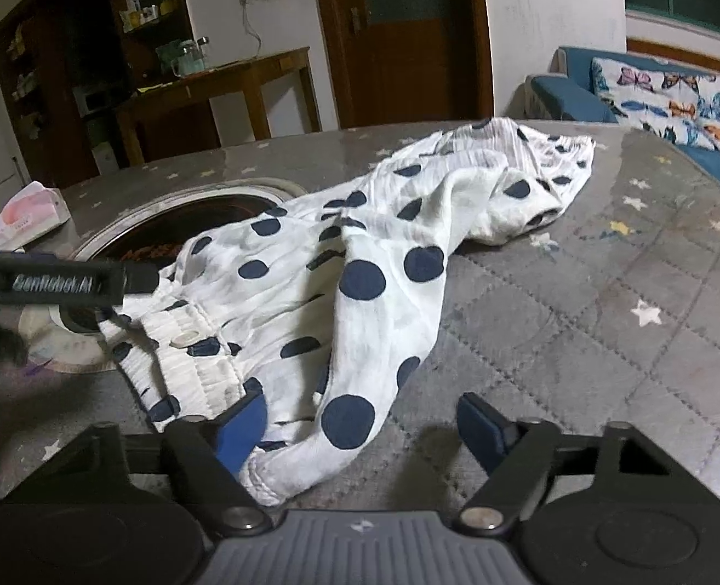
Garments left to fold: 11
Input: How far back from the lens is the grey star-patterned quilted table cover at (636, 316)? No need to be exact.
Output: 20 cm
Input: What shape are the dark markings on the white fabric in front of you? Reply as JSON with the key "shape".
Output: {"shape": "round"}
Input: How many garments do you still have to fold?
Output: I still have 11 garments to fold.
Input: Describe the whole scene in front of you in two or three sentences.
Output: A crumpled white garment with dark polka dots lies across a grey quilted surface decorated with stars, with my gripper's fingers in the foreground. A round dark area with a pale rim is on the left, partly covered by the fabric. In the background are a wooden table, a brown door and a blue sofa with a butterfly-patterned cushion or cover.
Input: Is the separation between the spot at pixel (116, 168) and the camera under 600 cm? True or false?
Output: true
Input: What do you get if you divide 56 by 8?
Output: 56 divided by 8 is 7.
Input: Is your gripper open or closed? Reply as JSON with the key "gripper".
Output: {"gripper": "open"}
Input: So how far away from us is the spot at pixel (668, 310) in this picture? No need to be exact.
Output: 19 cm
